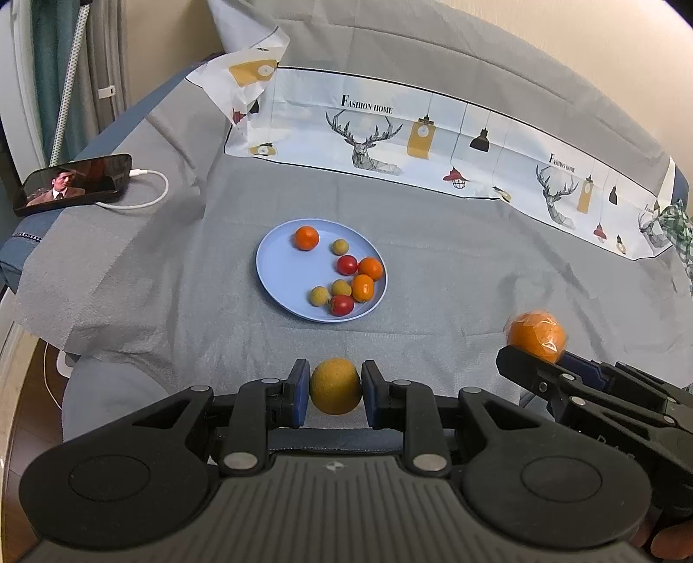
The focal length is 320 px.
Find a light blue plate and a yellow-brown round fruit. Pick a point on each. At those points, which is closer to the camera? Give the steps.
Light blue plate: at (277, 277), depth ≈ 45.1 cm
Yellow-brown round fruit: at (336, 390), depth ≈ 12.5 cm
Compare the depths: 12.5 < 45.1
Closer to the camera: yellow-brown round fruit
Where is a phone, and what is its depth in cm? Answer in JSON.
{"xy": [74, 184], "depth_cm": 25.7}
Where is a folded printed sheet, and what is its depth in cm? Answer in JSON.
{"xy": [433, 147], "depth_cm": 74.8}
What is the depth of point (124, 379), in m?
0.263
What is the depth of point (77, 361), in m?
0.250
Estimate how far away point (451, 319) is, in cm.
48.0
